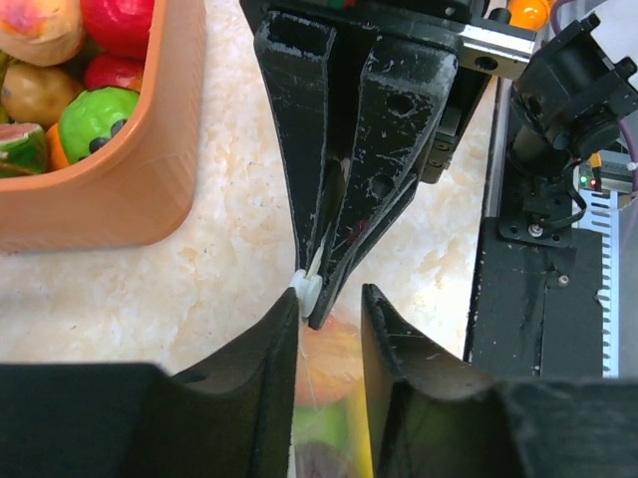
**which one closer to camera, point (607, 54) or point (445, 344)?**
Point (607, 54) is closer to the camera.

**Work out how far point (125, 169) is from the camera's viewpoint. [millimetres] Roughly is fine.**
Point (125, 169) sits about 307 mm away.

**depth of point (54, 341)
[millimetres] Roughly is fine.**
I'd say 408 mm.

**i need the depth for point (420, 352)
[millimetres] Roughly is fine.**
92 mm from the camera.

